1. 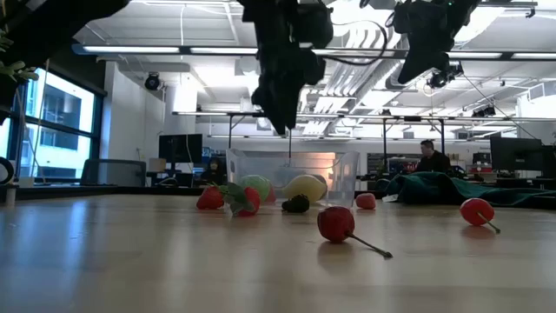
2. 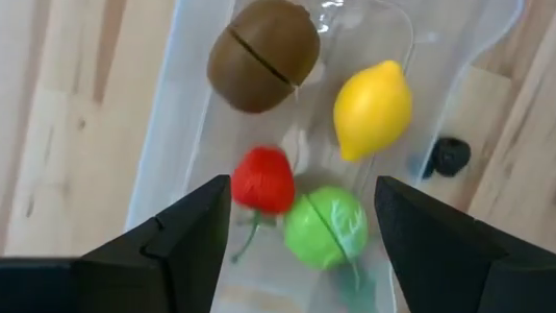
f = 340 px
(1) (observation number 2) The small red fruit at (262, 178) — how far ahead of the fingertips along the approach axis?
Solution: Approximately 7.8 centimetres.
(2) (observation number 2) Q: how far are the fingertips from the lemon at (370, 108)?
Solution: Approximately 9.0 centimetres.
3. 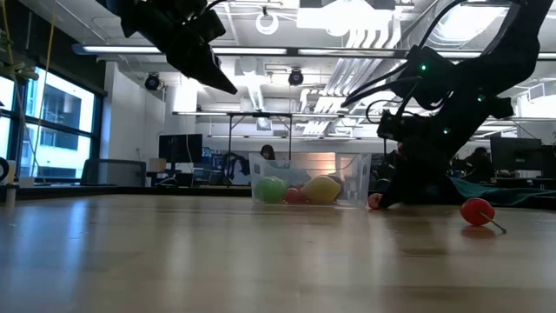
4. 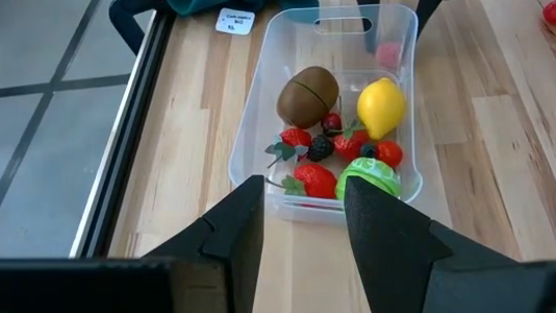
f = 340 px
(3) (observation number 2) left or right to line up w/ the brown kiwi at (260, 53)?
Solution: Left.
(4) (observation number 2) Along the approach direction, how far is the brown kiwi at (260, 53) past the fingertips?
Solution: Approximately 7.6 centimetres.
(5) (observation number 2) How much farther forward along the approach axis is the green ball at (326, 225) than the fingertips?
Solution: Approximately 6.7 centimetres.
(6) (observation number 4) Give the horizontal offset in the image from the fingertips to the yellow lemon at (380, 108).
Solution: Right by 7.7 centimetres.
